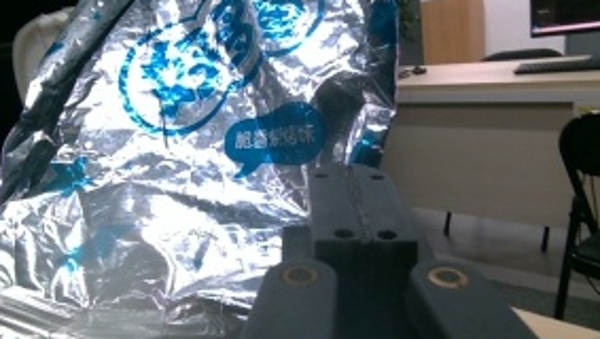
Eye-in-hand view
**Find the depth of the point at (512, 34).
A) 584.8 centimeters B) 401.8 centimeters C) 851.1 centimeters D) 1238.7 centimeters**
B

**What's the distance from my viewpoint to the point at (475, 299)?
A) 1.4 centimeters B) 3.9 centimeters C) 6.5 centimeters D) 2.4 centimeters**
C

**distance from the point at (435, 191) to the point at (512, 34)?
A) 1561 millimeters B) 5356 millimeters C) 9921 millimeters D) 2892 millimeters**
D

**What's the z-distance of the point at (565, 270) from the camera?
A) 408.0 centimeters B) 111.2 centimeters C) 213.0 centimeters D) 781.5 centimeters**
B

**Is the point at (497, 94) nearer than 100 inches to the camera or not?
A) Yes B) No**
A

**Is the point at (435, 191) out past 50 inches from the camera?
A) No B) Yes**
B

